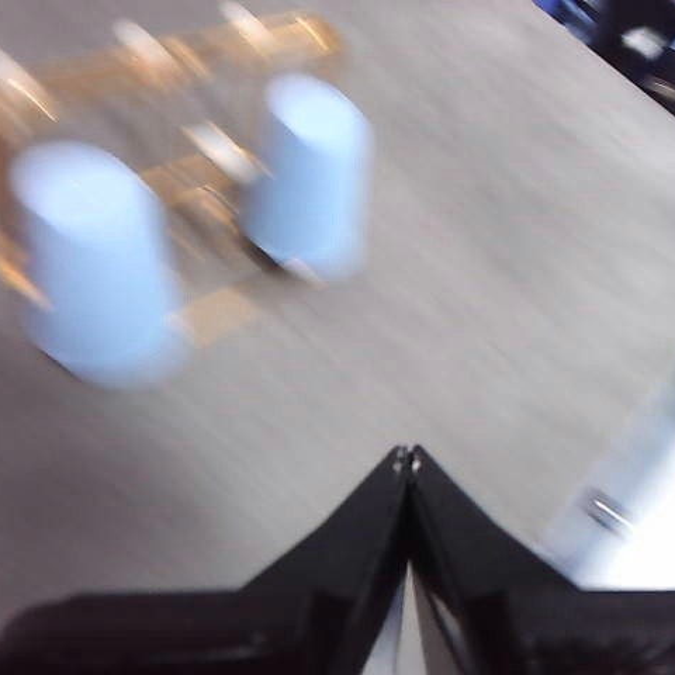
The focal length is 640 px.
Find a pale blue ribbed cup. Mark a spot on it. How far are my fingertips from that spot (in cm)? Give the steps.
Where the fingertips would meet: pixel (406, 467), depth: about 13.3 cm
Pale blue ribbed cup: pixel (304, 211), depth: about 45.3 cm
Forward = object depth - fingertip depth = 45.3 - 13.3 = 32.0 cm
Right of the fingertips: about -7.3 cm
Down from the fingertips: about -11.7 cm
Distance = sqrt(forward^2 + right^2 + down^2) = sqrt(32.0^2 + (-7.3)^2 + (-11.7)^2) = 34.8 cm
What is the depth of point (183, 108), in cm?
59.3
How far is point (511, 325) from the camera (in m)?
0.573
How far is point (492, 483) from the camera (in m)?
0.481
